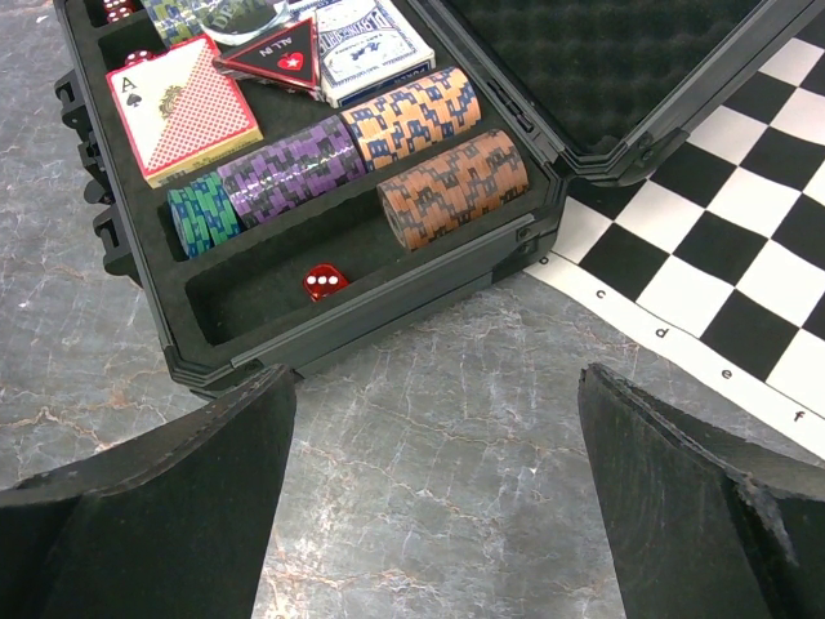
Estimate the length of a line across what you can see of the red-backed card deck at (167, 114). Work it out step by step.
Real size ≈ 6.4 cm
Edges: (127, 133), (235, 83)
Size in the image = √((235 - 127)² + (133 - 83)²) = 119 px
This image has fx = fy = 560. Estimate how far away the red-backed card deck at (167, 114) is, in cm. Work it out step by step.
Distance from the camera = focal length × real size / size in the image = 560 × 6.4 / 119 = 30.1 cm
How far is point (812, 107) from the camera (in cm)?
33.3
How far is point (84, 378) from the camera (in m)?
0.328
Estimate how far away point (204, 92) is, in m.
0.311
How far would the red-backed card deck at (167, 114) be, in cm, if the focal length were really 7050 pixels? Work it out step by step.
Distance from the camera = focal length × real size / size in the image = 7050 × 6.4 / 119 = 379.2 cm
